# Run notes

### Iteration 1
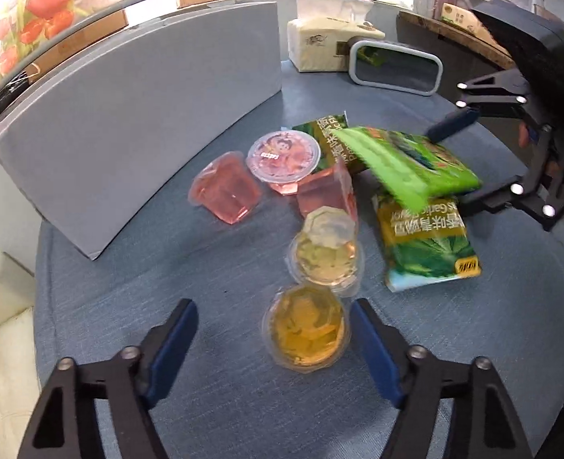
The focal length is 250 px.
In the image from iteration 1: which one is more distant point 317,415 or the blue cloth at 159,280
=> The blue cloth at 159,280.

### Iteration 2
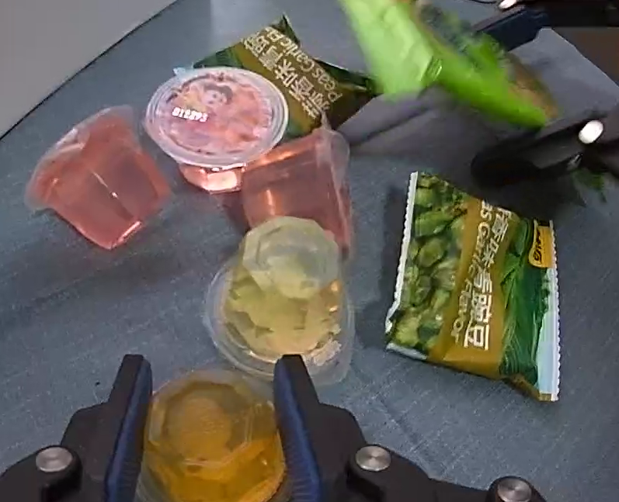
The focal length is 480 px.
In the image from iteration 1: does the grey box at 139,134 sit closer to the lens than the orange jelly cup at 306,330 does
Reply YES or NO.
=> NO.
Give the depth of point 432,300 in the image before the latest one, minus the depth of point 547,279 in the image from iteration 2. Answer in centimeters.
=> -3.3 centimeters.
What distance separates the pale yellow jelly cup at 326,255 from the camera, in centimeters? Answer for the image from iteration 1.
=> About 12.7 centimeters.
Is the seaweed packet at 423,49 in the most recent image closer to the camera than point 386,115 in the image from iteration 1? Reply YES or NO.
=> YES.
